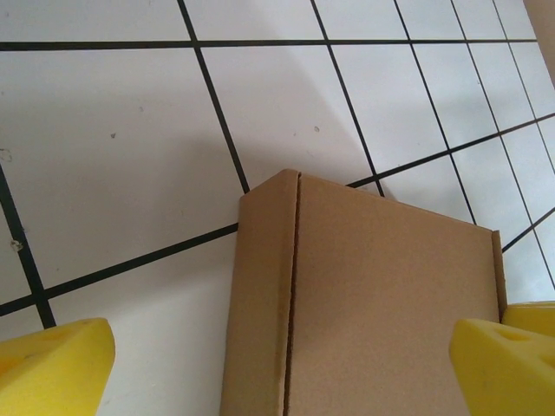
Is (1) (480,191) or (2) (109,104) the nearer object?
(2) (109,104)

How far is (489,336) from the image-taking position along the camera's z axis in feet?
0.258

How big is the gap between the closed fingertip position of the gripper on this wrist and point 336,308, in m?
0.047

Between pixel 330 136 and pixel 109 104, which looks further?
pixel 330 136

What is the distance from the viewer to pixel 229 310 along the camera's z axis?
0.165m

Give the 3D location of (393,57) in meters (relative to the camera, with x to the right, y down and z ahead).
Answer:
(0.095, -0.123, 0.275)

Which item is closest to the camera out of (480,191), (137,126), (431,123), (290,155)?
(137,126)

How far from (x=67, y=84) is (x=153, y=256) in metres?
0.083

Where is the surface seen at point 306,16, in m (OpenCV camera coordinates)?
(0.021, -0.132, 0.232)

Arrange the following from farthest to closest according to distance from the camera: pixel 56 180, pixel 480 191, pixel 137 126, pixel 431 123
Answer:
pixel 480 191 > pixel 431 123 > pixel 137 126 > pixel 56 180

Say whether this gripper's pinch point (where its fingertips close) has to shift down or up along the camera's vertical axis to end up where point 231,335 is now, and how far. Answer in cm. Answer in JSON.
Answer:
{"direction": "down", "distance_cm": 2.4}

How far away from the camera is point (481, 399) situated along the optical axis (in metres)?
0.081

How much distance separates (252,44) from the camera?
203 mm

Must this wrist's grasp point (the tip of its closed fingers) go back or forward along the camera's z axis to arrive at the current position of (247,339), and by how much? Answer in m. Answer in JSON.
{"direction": "forward", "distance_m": 0.049}

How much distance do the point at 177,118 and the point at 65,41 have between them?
5.6 centimetres

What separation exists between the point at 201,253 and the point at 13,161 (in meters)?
0.084

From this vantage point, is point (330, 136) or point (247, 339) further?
point (330, 136)

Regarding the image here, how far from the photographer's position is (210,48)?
7.38 inches

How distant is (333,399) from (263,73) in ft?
0.566

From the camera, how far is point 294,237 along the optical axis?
131 millimetres

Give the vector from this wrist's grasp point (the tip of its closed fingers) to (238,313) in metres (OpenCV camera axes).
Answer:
(-0.018, 0.012, 0.061)

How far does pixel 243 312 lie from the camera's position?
151 mm

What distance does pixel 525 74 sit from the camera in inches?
16.09

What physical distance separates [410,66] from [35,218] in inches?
11.20

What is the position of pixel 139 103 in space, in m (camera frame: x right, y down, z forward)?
(-0.065, -0.050, 0.161)

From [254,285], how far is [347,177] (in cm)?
10.8

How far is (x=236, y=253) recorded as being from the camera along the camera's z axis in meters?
0.171
